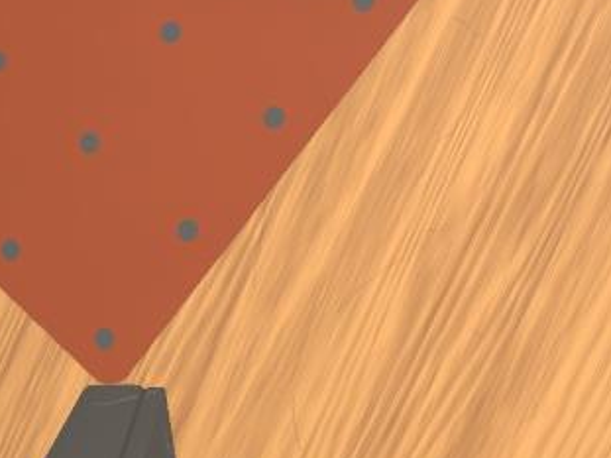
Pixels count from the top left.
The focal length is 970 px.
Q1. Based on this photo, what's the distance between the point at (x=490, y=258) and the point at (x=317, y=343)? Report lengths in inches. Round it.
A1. 3 inches

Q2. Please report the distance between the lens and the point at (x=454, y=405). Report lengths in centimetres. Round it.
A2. 35 centimetres

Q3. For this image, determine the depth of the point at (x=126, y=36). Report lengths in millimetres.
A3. 385 millimetres

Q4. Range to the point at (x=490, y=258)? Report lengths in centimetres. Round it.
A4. 34 centimetres

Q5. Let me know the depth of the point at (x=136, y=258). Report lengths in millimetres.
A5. 382 millimetres

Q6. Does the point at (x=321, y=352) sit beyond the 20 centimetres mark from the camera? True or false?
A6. true

